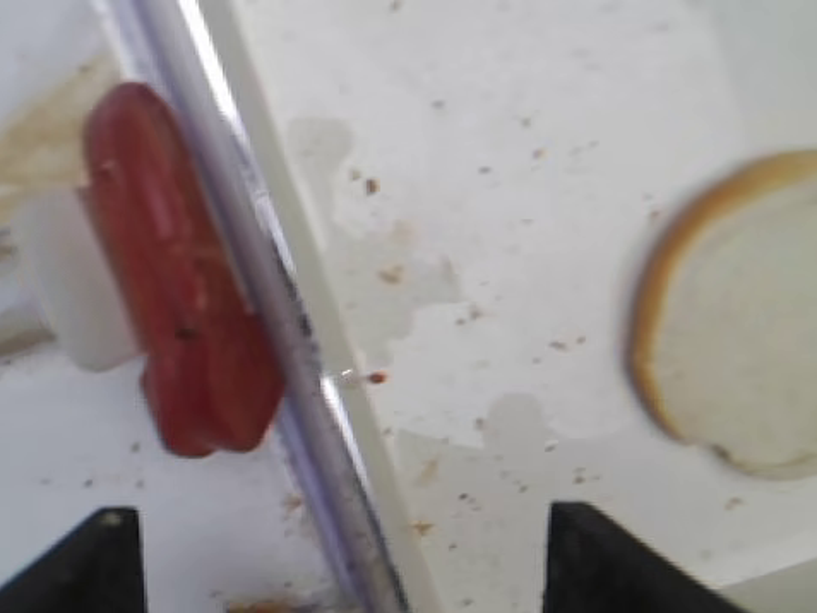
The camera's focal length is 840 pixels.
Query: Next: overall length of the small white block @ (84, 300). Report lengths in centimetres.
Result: 4.0 cm, roughly.
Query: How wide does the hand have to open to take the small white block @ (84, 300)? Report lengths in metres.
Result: Looks like 0.017 m.
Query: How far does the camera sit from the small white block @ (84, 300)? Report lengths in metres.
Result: Roughly 0.185 m from the viewpoint.
